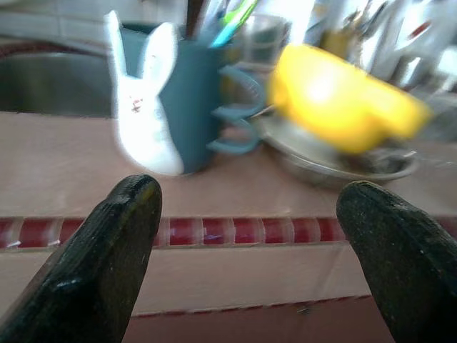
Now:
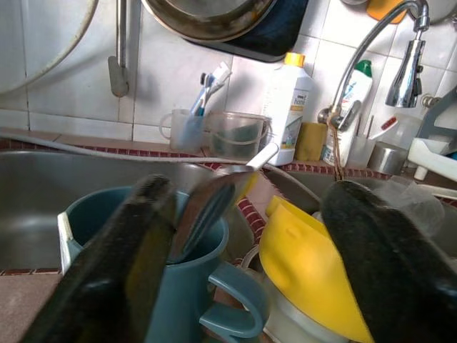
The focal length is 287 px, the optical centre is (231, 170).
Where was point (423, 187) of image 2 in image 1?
[448, 95]
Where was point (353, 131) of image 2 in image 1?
[380, 38]
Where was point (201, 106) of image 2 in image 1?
[222, 7]
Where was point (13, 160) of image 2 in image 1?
[51, 61]
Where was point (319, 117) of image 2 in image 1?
[343, 23]
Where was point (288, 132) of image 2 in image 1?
[309, 36]
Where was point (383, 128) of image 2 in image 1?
[413, 34]
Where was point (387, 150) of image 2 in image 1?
[415, 59]
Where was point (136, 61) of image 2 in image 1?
out of view
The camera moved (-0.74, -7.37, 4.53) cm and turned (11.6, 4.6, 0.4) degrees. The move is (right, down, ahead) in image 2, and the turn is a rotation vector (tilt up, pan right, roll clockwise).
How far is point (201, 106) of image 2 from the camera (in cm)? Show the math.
Same point in image 1: (222, 7)
Lens distortion: small
Corrected for the turn = (222, 7) rotated by (-11.6, -4.6, -0.4) degrees = (200, 76)
Disparity in y = 76 − 106 = -30 px
Pixels from centre = 76 − 170 = -94 px
Depth = (focal length × move down − pixels from centre × move ahead) ÷ disparity = (287 × (-7.37) − (-94) × 4.53) ÷ (-30) = (-2115.19 − (-425.82)) ÷ (-30) = -1689.37 ÷ (-30) = 56.3 cm
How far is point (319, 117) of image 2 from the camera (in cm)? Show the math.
Same point in image 1: (343, 23)
Lens distortion: small
Corrected for the turn = (343, 23) rotated by (-11.6, -4.6, -0.4) degrees = (309, 92)
Disparity in y = 92 − 117 = -25 px
Pixels from centre = 92 − 170 = -78 px
Depth = (focal length × move down − pixels from centre × move ahead) ÷ disparity = (287 × (-7.37) − (-78) × 4.53) ÷ (-25) = (-2115.19 − (-353.34)) ÷ (-25) = -1761.85 ÷ (-25) = 70.5 cm
